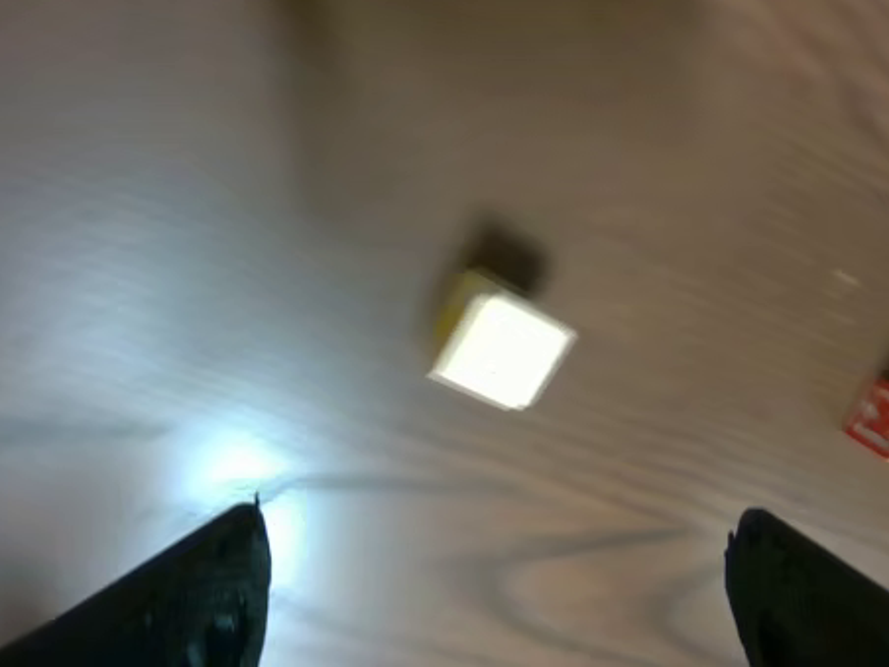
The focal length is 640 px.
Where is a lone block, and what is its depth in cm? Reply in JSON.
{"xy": [504, 345], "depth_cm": 19.5}
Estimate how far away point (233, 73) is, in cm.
17.5
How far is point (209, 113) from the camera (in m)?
0.177
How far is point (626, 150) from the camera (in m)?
0.219
